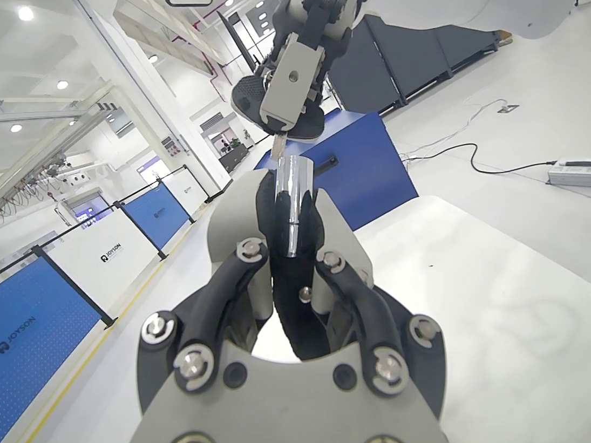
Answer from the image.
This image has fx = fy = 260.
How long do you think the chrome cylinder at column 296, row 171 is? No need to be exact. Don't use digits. Five centimetres
